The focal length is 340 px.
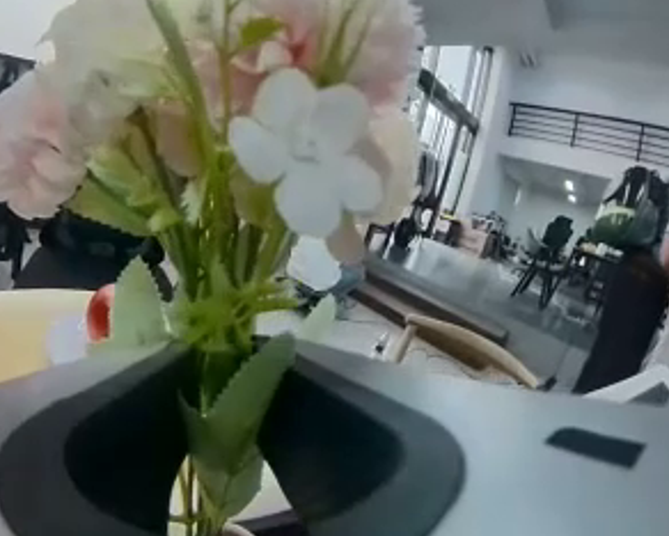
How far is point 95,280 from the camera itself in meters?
0.972

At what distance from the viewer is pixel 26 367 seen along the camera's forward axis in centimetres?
25.1

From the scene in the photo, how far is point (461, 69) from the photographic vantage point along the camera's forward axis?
5.297 m

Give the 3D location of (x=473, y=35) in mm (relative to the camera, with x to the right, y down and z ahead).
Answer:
(1703, -2415, 3358)

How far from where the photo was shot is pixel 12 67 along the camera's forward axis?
33.55 inches

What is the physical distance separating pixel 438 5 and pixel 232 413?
13.098 feet

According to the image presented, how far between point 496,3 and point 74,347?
147.88 inches

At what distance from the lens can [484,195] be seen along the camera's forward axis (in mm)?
6155

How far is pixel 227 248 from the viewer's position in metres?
0.095

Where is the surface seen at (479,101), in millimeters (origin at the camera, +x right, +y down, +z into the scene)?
(2659, -2685, 5649)

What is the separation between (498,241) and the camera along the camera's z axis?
6361 mm

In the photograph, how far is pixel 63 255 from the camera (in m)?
0.981

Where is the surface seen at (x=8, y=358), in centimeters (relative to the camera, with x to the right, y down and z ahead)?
(-30.0, 11.1, 24.4)

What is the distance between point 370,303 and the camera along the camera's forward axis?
10.237 ft
